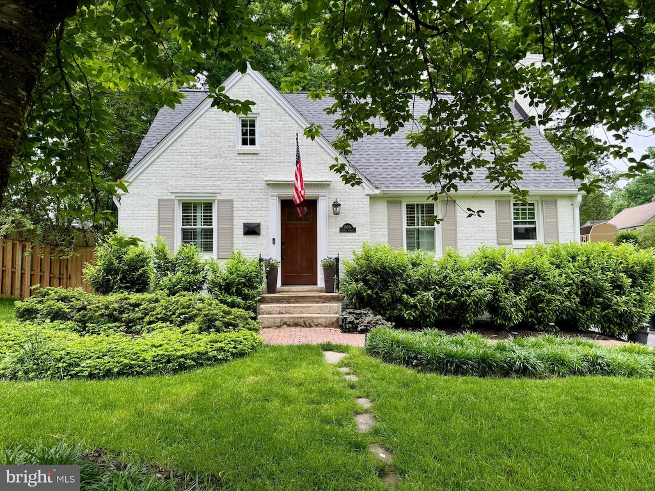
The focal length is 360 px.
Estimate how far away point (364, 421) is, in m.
3.217
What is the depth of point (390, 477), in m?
2.416
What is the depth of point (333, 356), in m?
5.344
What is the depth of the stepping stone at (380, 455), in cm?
269.9
